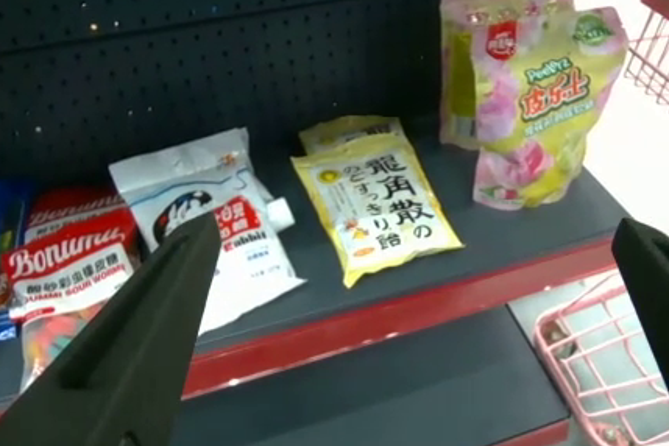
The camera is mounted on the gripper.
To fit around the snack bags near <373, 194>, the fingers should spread 12.7 centimeters.
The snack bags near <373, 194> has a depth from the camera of 56.1 centimeters.
